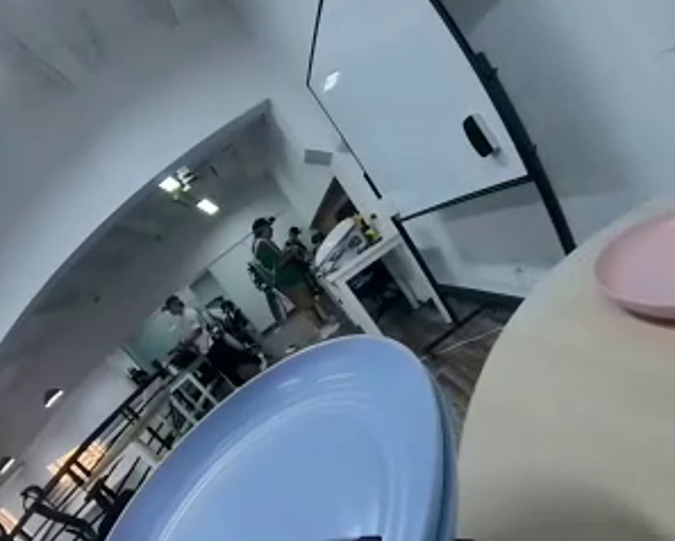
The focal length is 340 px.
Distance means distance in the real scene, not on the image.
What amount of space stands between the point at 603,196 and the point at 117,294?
17.447ft

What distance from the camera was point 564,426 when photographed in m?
0.20

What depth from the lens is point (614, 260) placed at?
1.095ft

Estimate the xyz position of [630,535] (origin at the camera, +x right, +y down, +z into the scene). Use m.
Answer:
(0.157, 0.136, 0.104)

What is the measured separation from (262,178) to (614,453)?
520.5cm

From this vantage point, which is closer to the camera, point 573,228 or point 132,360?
point 573,228

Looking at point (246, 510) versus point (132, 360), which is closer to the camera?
point (246, 510)

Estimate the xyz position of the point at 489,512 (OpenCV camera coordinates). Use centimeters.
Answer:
(10.3, 16.8, 18.4)

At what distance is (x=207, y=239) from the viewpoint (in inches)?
191.08

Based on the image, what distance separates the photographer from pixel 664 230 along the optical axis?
12.88 inches

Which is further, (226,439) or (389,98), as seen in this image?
(389,98)

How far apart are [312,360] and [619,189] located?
3.705ft

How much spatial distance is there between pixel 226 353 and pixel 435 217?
3591 mm

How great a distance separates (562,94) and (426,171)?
55.2 cm

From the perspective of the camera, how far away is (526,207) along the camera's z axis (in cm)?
132.4

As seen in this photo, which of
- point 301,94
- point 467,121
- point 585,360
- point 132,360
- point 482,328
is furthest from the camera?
point 132,360

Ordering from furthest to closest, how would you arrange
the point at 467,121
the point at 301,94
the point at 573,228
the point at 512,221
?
1. the point at 301,94
2. the point at 512,221
3. the point at 573,228
4. the point at 467,121

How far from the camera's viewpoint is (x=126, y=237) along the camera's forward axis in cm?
457.3

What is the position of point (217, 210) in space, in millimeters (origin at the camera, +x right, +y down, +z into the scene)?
(-1618, -839, 4858)

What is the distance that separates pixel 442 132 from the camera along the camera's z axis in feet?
3.49

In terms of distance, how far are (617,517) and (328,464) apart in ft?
0.57

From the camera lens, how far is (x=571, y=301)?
34.3 centimetres

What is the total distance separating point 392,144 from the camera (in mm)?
1443
